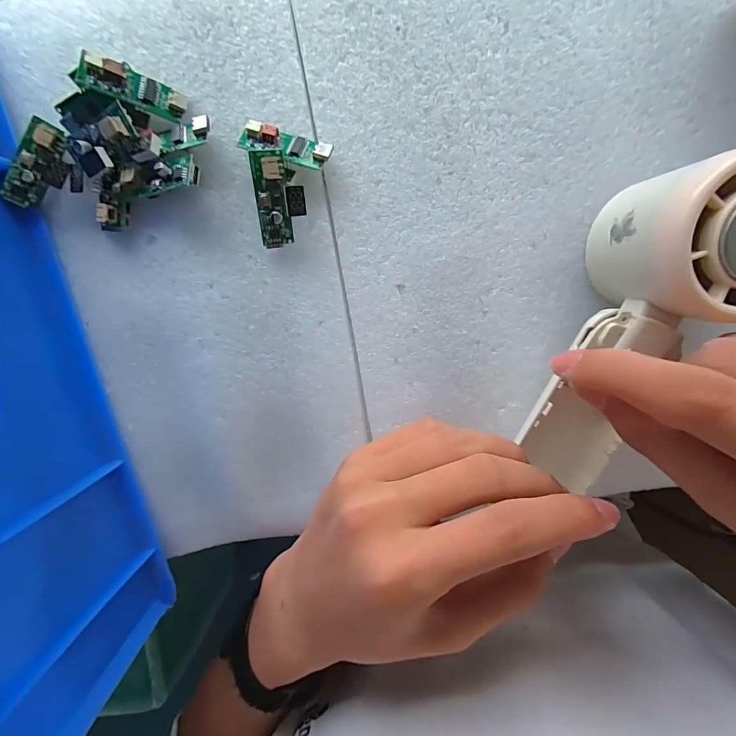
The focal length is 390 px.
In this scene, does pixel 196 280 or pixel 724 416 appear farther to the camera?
pixel 196 280

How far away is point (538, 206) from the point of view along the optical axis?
17.8 centimetres

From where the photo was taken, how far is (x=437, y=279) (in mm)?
185

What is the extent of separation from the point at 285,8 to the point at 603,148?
0.490ft

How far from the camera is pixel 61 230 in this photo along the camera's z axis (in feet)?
0.61

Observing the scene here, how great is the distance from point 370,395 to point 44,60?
0.682 feet

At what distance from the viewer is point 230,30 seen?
0.17 m

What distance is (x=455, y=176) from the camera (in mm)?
178

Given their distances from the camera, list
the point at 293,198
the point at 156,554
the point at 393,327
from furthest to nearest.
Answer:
the point at 156,554 → the point at 393,327 → the point at 293,198

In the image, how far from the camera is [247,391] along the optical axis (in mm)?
197

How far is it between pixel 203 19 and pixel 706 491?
272mm

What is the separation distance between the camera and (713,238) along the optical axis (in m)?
0.12

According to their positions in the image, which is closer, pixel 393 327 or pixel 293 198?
pixel 293 198

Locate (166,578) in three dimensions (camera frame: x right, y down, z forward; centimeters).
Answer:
(-11.0, 11.4, 21.4)

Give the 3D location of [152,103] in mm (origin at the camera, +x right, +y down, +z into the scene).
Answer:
(-92, -113, 168)

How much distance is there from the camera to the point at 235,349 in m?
0.19

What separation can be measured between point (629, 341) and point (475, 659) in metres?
0.17

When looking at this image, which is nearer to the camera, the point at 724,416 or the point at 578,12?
the point at 724,416

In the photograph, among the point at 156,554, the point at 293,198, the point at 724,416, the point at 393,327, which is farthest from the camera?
the point at 156,554

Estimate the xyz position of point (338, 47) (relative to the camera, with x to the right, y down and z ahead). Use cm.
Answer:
(-1.2, -13.8, 16.9)

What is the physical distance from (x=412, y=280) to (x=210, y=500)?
16.0cm

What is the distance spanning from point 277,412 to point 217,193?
0.11 metres

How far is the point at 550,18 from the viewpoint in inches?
6.56
